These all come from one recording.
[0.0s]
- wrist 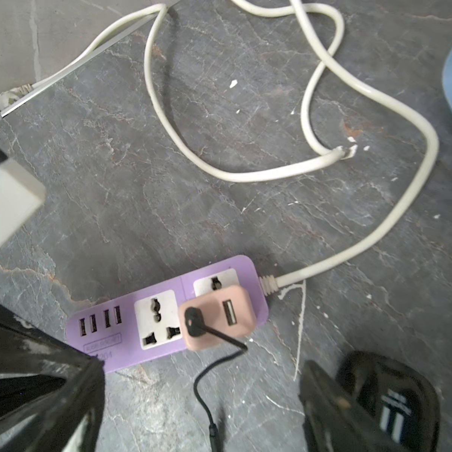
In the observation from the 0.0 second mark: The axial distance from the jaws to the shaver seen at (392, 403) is 3 centimeters.
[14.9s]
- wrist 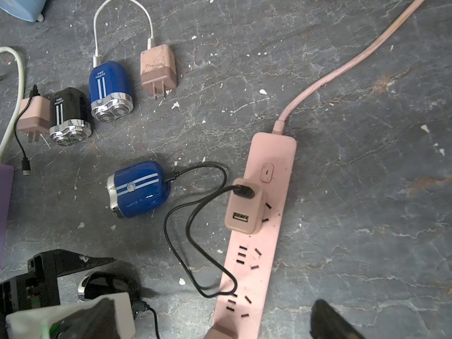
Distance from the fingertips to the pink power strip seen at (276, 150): 17 centimeters.
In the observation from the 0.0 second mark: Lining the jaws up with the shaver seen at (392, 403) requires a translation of 11 centimeters to the right and 6 centimeters down.
